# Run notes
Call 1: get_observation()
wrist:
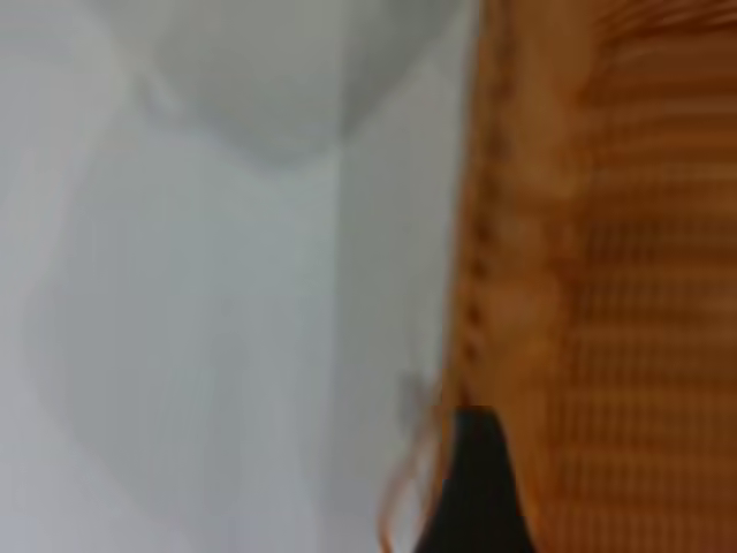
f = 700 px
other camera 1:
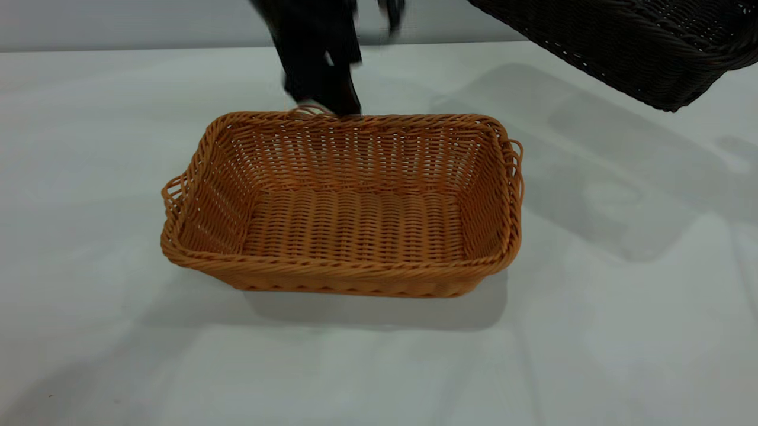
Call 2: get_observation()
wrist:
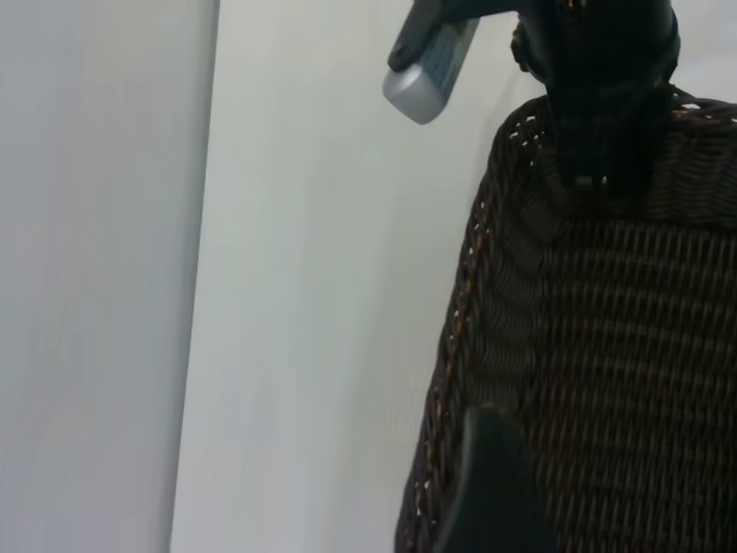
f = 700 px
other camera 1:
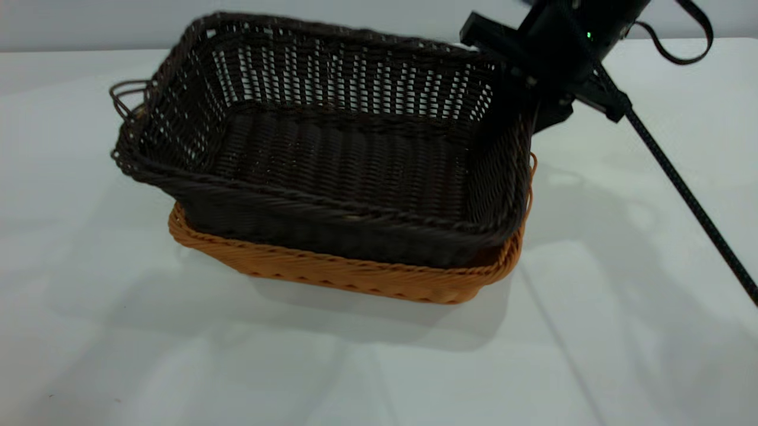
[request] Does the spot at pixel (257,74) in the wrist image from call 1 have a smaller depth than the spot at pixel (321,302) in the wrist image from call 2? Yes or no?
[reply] Yes
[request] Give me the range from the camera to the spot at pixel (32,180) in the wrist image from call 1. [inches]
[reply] 13.9
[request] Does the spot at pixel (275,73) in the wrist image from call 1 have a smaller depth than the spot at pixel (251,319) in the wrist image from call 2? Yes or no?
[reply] Yes
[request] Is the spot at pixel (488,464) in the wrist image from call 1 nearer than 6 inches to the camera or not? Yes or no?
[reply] Yes
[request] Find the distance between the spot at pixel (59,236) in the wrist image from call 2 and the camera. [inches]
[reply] 20.9
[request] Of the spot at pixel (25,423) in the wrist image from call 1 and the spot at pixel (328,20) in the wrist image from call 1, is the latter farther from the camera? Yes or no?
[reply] No
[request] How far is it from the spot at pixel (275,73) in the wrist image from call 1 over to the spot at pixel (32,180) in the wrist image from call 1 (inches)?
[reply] 5.4
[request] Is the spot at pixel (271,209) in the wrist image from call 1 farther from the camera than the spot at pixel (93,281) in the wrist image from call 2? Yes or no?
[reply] No
